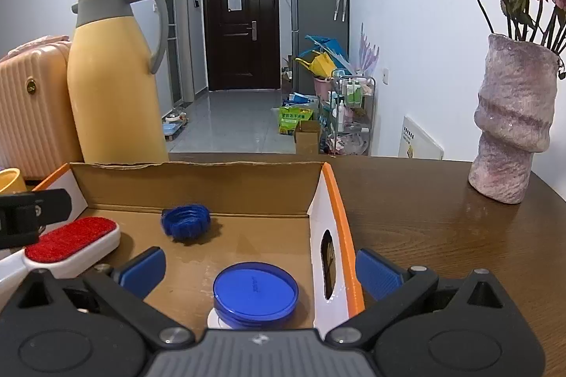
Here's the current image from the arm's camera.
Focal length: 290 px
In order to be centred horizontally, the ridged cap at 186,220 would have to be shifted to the right.
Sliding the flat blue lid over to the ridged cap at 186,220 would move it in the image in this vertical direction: up.
